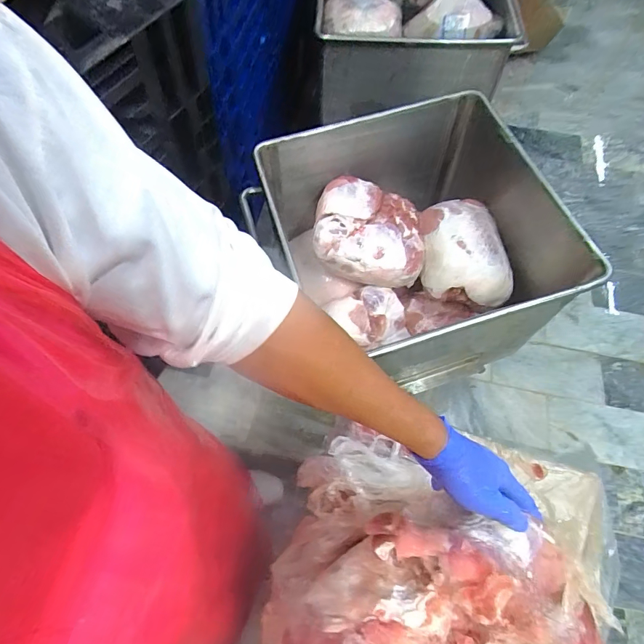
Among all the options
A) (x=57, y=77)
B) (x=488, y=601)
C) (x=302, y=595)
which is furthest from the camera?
(x=302, y=595)

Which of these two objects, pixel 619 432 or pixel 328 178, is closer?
pixel 328 178

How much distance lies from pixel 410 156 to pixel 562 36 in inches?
51.58

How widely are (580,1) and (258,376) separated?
2.333 m

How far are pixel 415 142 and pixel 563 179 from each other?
959mm

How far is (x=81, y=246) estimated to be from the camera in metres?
0.191

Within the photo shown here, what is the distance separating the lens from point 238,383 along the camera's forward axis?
1.447 meters

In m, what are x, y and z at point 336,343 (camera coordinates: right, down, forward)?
(0.012, 0.018, 0.350)

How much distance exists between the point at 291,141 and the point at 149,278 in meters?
0.928

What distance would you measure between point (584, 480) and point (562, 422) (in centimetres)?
85.7

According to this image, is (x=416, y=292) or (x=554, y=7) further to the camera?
(x=554, y=7)

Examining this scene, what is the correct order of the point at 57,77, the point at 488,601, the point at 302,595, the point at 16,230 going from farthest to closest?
the point at 302,595, the point at 488,601, the point at 57,77, the point at 16,230

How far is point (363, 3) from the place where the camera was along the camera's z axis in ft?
4.179

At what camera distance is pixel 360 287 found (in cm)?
118.5

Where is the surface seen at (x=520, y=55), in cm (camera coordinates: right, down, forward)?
(88.7, -119.3, 182.8)

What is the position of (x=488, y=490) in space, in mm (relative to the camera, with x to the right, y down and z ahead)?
(170, 173, 418)

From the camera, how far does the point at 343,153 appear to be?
1093mm

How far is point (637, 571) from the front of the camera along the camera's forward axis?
3.742 ft

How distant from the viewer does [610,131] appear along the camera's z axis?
1709mm

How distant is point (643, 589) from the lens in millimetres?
1121

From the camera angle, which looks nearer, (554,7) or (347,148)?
(347,148)

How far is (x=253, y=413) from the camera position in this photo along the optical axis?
1.387m

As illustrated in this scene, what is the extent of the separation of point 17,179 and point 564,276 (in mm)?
1106
